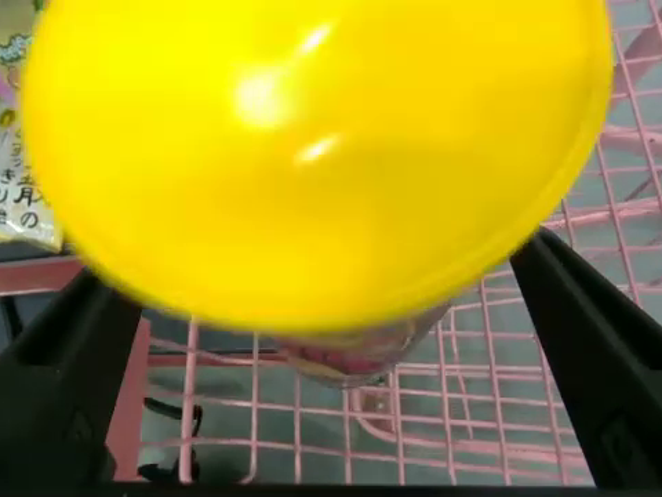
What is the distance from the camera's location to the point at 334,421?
86.6 cm

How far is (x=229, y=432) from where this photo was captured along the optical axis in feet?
2.859

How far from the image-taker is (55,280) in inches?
17.62

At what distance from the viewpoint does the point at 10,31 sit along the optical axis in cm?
28.9

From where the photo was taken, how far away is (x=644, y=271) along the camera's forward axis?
0.845m

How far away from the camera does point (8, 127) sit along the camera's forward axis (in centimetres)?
45.2
